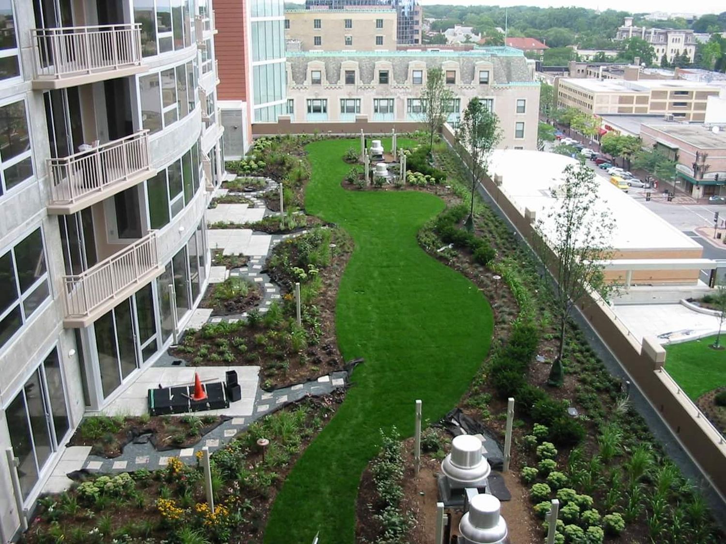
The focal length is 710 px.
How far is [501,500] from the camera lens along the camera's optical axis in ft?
40.8

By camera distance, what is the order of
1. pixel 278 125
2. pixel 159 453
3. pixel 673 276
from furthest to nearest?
pixel 278 125 → pixel 673 276 → pixel 159 453

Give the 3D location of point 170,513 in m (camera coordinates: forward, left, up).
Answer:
(11.59, 3.17, -3.97)

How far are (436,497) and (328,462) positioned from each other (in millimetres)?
2248

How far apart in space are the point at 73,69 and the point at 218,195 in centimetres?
1749

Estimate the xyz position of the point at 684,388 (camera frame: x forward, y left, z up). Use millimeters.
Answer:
(24875, -11336, -4111)

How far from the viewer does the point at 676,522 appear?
37.7 ft

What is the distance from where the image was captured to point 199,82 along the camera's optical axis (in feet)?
86.1

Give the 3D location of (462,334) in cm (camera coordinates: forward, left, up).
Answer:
(1864, -263, -166)

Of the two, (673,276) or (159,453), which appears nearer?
(159,453)

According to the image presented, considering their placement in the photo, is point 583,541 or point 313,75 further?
point 313,75

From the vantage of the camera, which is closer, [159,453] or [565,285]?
[159,453]

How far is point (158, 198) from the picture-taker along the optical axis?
16641 mm

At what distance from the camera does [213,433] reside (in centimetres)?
1438

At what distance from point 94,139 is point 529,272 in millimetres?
13288

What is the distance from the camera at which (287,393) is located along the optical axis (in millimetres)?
15812

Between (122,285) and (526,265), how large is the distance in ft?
42.7

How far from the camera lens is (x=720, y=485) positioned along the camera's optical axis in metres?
12.6

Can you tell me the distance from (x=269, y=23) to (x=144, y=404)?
30.4 meters

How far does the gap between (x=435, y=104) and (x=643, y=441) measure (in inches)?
971

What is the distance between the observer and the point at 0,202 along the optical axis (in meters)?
11.0

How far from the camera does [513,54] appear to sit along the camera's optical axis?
2215 inches

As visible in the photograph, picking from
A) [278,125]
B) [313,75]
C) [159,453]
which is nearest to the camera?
[159,453]
